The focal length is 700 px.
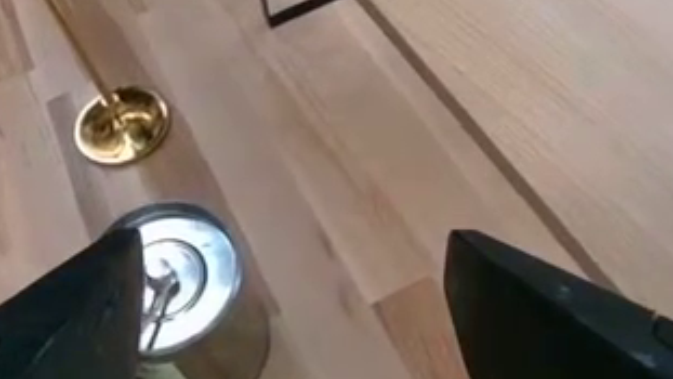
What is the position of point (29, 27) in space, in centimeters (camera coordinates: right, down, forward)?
(-25.2, -13.3, 54.0)

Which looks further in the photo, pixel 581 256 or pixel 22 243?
pixel 22 243

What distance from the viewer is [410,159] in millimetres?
445

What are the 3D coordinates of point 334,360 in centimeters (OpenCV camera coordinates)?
(-0.2, 9.0, 38.1)

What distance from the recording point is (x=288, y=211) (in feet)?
1.41

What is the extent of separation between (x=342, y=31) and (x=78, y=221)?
0.23 meters

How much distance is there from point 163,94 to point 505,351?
1.415 ft

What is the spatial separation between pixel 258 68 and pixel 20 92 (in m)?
0.18

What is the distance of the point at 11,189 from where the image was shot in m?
0.45

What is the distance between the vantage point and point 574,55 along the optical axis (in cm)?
28.8

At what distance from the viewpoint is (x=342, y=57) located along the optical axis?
0.49 meters

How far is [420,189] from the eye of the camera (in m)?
0.43

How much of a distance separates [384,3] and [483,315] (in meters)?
0.24

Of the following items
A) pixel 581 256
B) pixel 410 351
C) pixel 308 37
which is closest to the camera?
pixel 581 256

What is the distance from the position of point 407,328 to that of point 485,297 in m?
0.30

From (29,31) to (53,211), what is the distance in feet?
0.60

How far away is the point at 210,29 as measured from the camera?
520 millimetres

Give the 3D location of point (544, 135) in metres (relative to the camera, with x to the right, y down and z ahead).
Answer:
(0.075, -0.020, 0.269)

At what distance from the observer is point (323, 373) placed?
14.86 inches

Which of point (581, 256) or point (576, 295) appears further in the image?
point (581, 256)

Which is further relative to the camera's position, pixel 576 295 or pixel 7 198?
pixel 7 198

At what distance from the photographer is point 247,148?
45.9cm

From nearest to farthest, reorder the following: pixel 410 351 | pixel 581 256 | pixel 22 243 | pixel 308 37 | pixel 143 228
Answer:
pixel 581 256 → pixel 143 228 → pixel 410 351 → pixel 22 243 → pixel 308 37
